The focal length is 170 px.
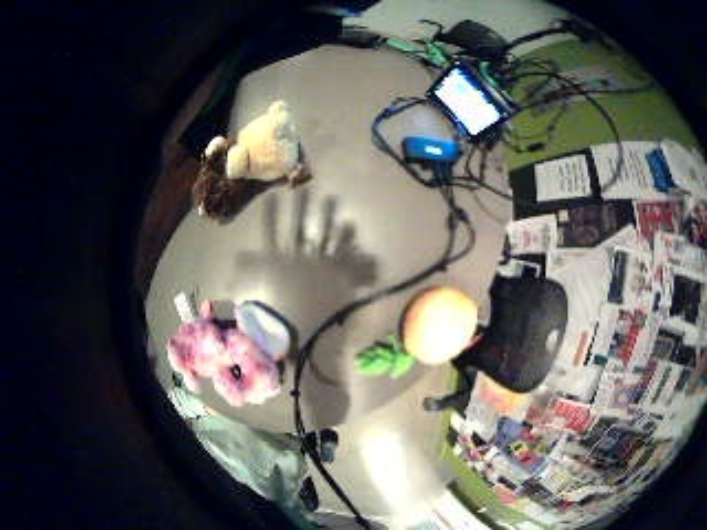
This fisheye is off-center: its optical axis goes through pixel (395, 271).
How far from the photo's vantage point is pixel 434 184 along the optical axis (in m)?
0.232
